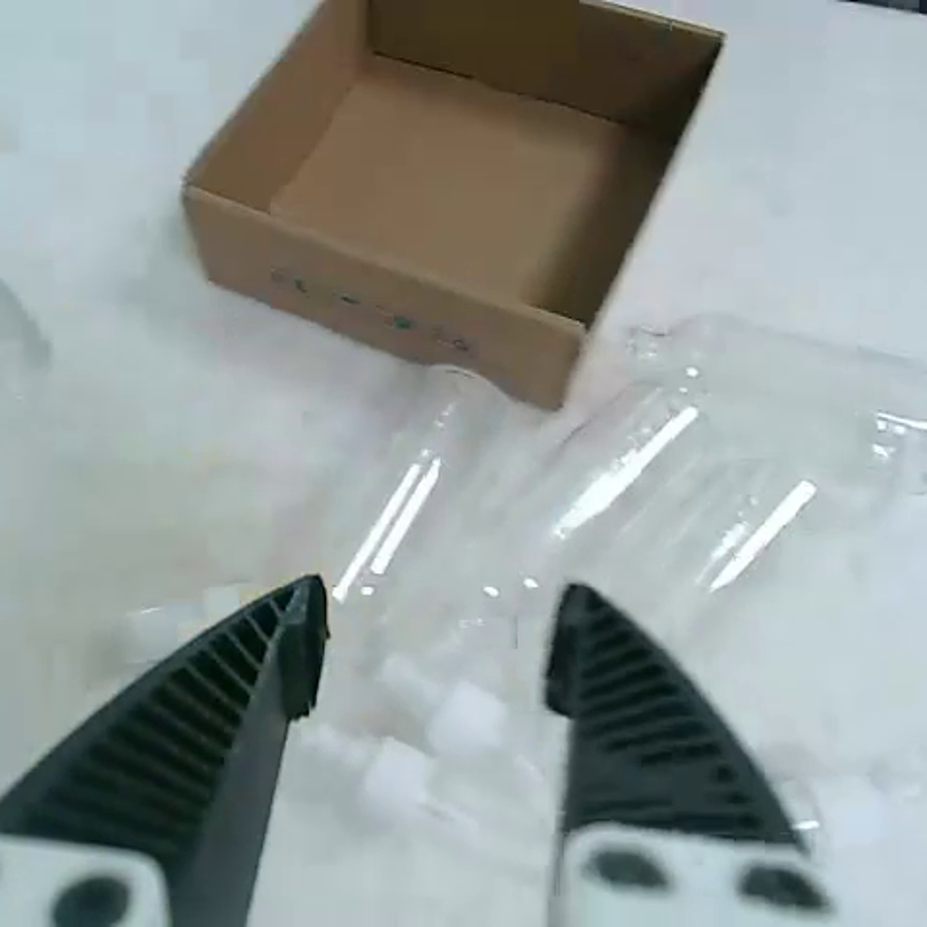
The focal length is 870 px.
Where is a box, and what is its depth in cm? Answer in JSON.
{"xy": [460, 174], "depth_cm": 38.7}
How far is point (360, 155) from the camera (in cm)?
38.9
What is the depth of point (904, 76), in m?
0.402
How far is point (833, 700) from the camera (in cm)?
27.7
